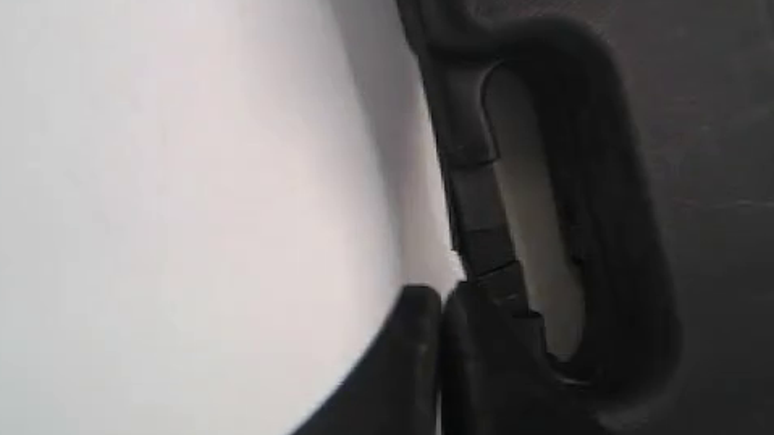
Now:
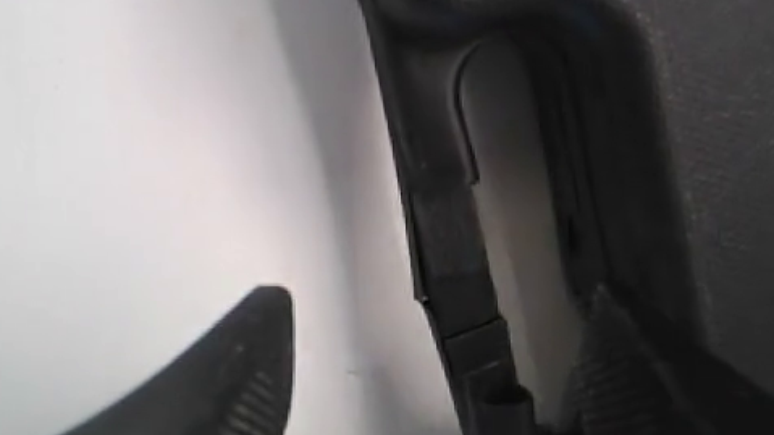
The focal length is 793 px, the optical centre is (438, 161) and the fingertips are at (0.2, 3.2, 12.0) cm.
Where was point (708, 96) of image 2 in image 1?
[660, 96]
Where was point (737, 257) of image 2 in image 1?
[687, 210]
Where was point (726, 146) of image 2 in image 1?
[675, 130]
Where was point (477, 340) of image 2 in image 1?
[500, 277]
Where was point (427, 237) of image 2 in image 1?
[463, 199]
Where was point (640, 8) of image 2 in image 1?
[609, 37]
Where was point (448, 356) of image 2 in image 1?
[479, 289]
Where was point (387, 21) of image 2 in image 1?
[434, 48]
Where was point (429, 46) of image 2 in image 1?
[464, 64]
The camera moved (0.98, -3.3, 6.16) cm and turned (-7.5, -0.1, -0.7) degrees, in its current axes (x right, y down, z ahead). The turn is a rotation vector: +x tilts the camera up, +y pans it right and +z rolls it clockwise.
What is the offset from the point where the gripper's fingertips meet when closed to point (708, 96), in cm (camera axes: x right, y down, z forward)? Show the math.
Same point in image 1: (660, 96)
Lens distortion: small
With the camera's turn undone = (660, 96) rotated by (7.5, 0.1, 0.7) degrees = (667, -7)
Shift in y = -7 − 96 = -103 px
Pixels from centre = -7 − 161 = -168 px
Depth = (focal length × move down − pixels from centre × move ahead) ÷ shift = (793 × (-3.3) − (-168) × 6.16) ÷ (-103) = (-2616.9 − (-1034.88)) ÷ (-103) = -1582.02 ÷ (-103) = 15.4 cm
Right of the camera = (x − centre x) × depth ÷ focal length = (708 − 438) × 15.4 ÷ 793 = 5.2 cm
Down from the camera = (y − centre y) × depth ÷ focal length = (96 − 161) × 15.4 ÷ 793 = -1.3 cm
From the fingertips = (right, down, depth) − fingertips = (5.2, -1.3, 15.4) − (0.2, 3.2, 12.0) = (5.0, -4.5, 3.4) cm
Is that point where the fingertips would close? no
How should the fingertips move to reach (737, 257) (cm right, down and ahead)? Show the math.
Same point in image 1: (687, 210)
Lens distortion: small
With the camera's turn undone = (687, 210) rotated by (7.5, 0.1, 0.7) degrees = (689, 109)
Shift in y = 109 − 257 = -148 px
Pixels from centre = 109 − 161 = -52 px
Depth = (focal length × move down − pixels from centre × move ahead) ÷ shift = (793 × (-3.3) − (-52) × 6.16) ÷ (-148) = (-2616.9 − (-320.32)) ÷ (-148) = -2296.58 ÷ (-148) = 15.5 cm
Right of the camera = (x − centre x) × depth ÷ focal length = (737 − 438) × 15.5 ÷ 793 = 5.8 cm
Down from the camera = (y − centre y) × depth ÷ focal length = (257 − 161) × 15.5 ÷ 793 = 1.9 cm
From the fingertips = (right, down, depth) − fingertips = (5.8, 1.9, 15.5) − (0.2, 3.2, 12.0) = (5.6, -1.3, 3.5) cm
Is that point where the fingertips would close? no
